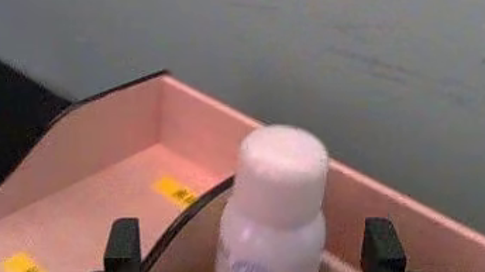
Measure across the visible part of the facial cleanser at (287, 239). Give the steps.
True span ≈ 4.3 cm
Edges: (219, 231), (324, 244)
Span in pixels = √((324 - 219)² + (244 - 231)²) = 106 px
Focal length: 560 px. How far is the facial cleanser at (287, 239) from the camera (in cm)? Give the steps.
Distance = focal length × true span / span in pixels = 560 × 4.3 / 106 = 22.7 cm
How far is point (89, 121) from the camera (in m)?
0.348
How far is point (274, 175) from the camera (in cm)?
20.5
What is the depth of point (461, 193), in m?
0.361
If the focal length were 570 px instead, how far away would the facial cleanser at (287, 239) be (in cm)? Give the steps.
Distance = focal length × true span / span in pixels = 570 × 4.3 / 106 = 23.1 cm
